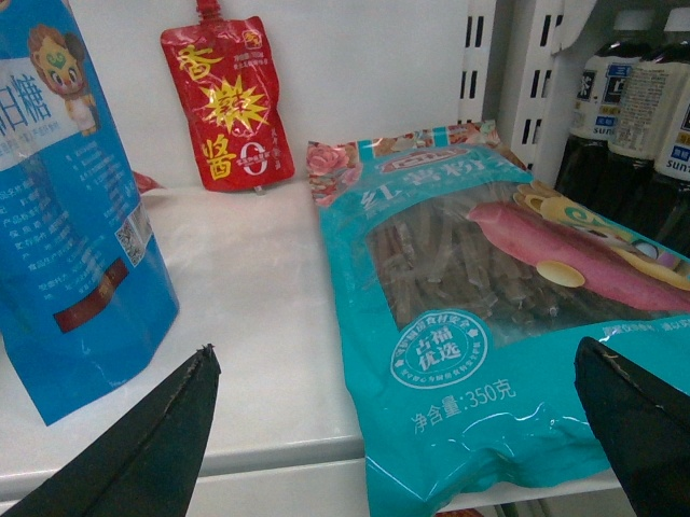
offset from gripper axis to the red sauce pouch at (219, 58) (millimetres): left: 131 and up: 38
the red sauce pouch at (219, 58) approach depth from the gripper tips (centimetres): 36.1
